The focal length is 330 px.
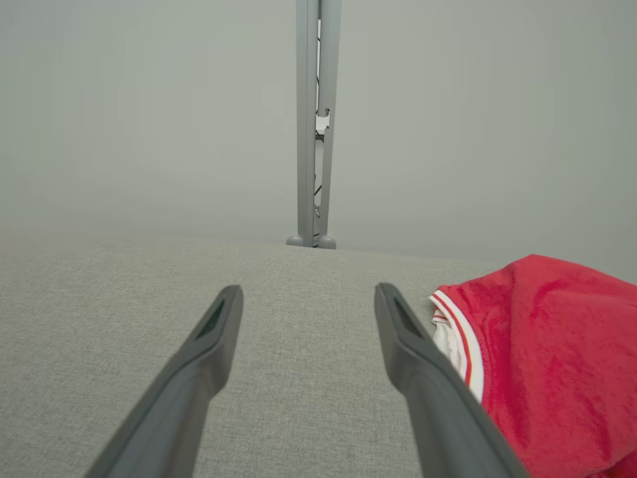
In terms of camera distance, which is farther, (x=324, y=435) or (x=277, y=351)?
(x=277, y=351)

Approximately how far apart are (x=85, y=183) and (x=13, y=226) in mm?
287

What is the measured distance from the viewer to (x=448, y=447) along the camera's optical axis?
0.058 m

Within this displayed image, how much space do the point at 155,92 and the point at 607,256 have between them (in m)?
0.957

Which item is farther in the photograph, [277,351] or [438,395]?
[277,351]

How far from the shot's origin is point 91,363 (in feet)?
0.764

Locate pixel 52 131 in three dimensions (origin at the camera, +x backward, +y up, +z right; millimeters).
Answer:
(-679, 228, -564)

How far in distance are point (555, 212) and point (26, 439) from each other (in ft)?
2.681

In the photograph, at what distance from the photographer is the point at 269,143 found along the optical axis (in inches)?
25.59

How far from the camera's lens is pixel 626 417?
0.177m

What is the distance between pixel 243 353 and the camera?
25.0 centimetres

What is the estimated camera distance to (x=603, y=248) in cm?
67.4

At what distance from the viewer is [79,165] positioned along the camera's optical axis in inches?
27.86

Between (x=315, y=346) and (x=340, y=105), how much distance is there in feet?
1.598

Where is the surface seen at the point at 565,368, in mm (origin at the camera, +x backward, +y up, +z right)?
(-206, -82, 158)

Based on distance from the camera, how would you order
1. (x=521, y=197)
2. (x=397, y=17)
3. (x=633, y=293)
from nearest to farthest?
(x=633, y=293), (x=397, y=17), (x=521, y=197)

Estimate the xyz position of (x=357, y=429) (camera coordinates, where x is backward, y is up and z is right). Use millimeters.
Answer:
(-201, -122, 25)

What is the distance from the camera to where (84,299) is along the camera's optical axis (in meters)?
0.302

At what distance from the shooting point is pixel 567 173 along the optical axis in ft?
2.035

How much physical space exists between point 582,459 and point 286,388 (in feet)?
0.577

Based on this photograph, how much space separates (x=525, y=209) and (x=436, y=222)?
0.166 m

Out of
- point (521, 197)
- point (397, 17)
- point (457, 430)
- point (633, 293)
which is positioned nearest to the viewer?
point (457, 430)

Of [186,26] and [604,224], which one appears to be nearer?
[186,26]
